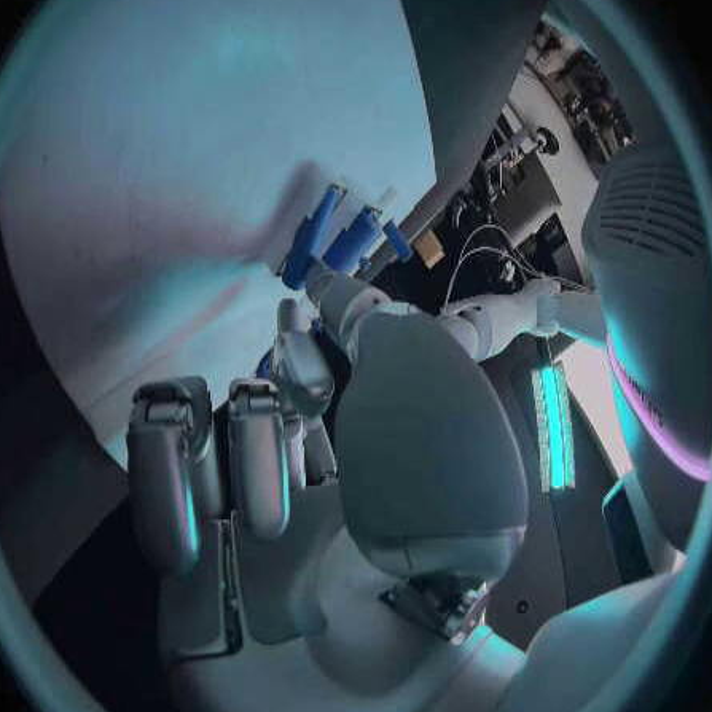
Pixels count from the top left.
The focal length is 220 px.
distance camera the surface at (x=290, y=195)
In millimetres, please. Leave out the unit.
91
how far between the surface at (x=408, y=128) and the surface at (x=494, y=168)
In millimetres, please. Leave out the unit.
1550
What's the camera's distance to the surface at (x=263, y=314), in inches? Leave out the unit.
7.1
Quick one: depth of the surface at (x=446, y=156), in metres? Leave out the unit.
0.212
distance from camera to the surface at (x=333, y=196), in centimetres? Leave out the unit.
9.7
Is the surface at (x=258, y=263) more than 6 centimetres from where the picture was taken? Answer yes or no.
Yes
